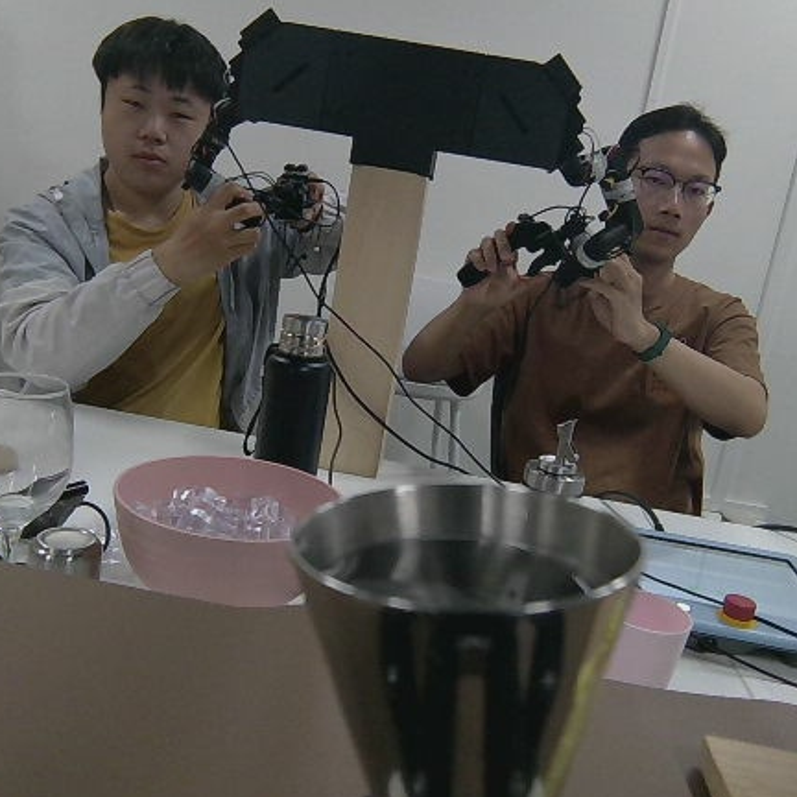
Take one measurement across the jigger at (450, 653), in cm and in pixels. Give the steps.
Real span ≈ 6.6 cm
Endpoints: (325, 653), (607, 653)
Span in pixels = 607 − 325 = 282 px
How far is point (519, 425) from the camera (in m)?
1.533
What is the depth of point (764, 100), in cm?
220.7
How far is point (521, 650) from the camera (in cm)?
17.2
